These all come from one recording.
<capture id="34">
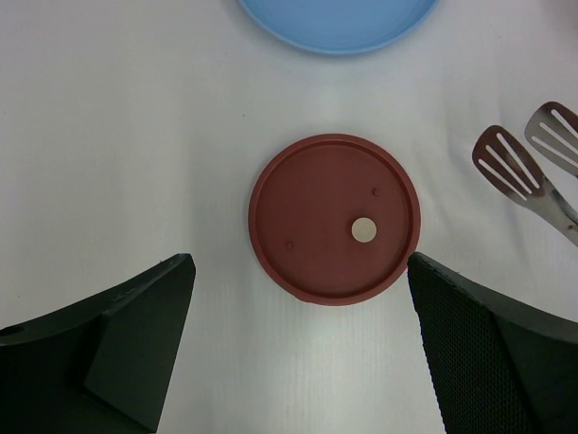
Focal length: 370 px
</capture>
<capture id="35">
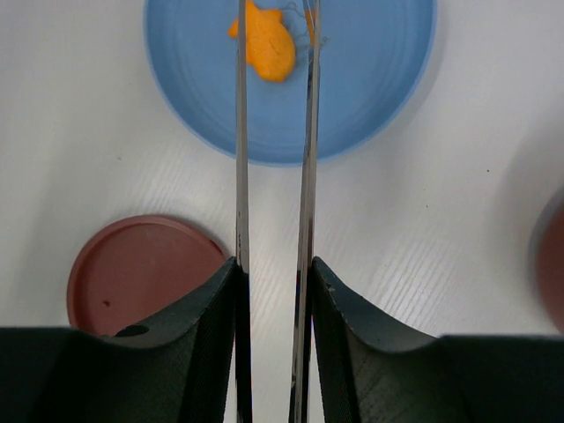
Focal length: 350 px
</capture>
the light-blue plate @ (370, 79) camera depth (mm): 251
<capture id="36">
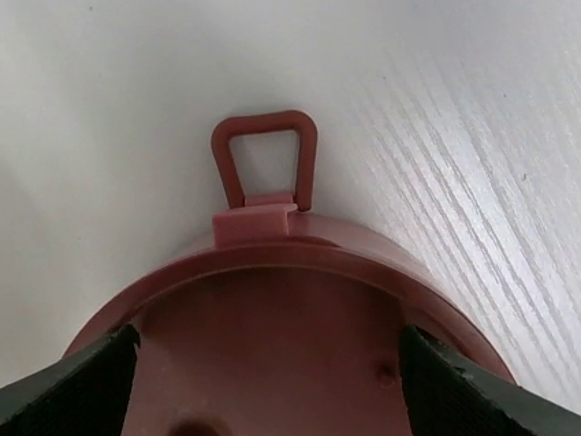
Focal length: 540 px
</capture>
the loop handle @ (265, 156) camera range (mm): 201
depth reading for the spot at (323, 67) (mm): 197
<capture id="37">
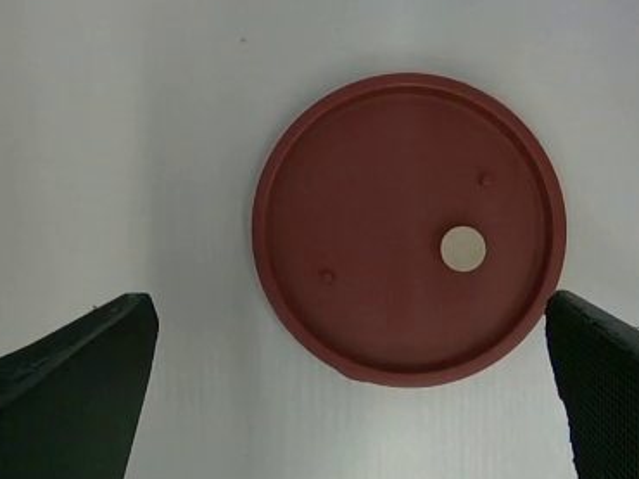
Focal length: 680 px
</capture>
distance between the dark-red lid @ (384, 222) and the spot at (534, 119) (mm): 89
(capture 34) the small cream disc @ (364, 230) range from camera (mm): 310
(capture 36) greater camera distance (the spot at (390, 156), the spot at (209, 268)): spot at (390, 156)
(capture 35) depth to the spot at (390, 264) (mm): 264
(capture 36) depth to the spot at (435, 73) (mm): 195
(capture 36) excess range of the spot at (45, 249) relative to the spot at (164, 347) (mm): 62
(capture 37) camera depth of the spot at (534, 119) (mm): 322
